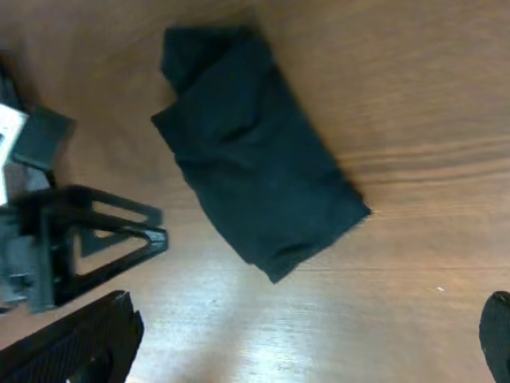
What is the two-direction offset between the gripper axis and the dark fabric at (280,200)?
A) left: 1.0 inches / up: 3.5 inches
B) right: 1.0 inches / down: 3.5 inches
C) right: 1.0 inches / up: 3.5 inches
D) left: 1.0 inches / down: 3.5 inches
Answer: D) left: 1.0 inches / down: 3.5 inches
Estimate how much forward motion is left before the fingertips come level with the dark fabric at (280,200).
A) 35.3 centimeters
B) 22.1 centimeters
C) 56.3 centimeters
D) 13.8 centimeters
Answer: B) 22.1 centimeters
